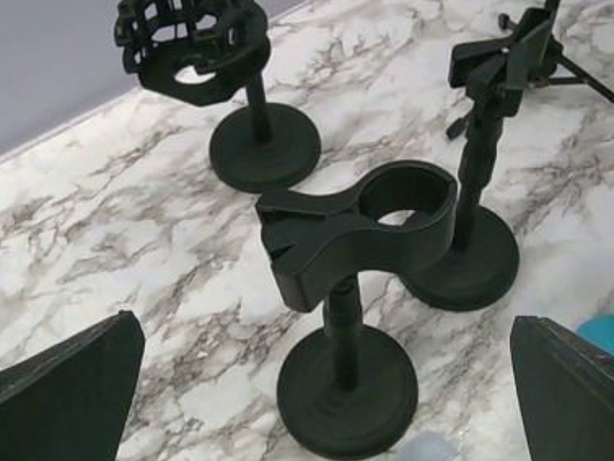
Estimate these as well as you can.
the spot at pixel 313,155 depth (from camera): 62.4 cm
distance between the spot at pixel 153,267 and the spot at pixel 106,417: 45.9 cm
the spot at pixel 106,417 vs the spot at pixel 153,267 farther: the spot at pixel 153,267
the spot at pixel 227,351 range from camera: 52.6 cm
spatial distance the spot at pixel 313,155 to the spot at pixel 241,38: 19.4 cm
the spot at pixel 460,36 distance from viewpoint: 72.9 cm
range the spot at pixel 227,351 to the spot at pixel 460,36: 45.0 cm
